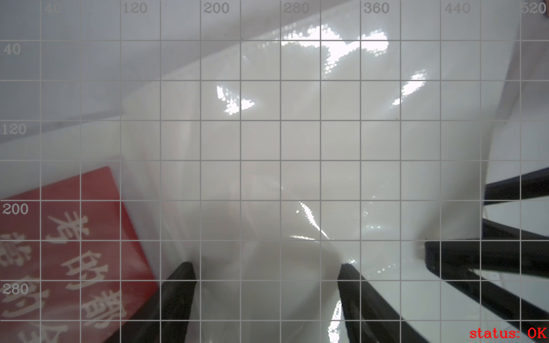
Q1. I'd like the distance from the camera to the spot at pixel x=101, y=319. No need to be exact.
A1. around 9 cm

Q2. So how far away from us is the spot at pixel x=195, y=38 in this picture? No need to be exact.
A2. around 10 cm

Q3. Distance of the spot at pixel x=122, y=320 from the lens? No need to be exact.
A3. around 9 cm

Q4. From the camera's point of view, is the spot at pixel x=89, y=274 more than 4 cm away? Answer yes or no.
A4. yes

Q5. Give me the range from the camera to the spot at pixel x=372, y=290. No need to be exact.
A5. around 7 cm

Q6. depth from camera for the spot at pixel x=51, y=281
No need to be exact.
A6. around 8 cm

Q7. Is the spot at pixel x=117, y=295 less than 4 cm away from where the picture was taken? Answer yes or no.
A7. no

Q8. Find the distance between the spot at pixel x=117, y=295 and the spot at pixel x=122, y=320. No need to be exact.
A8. around 1 cm

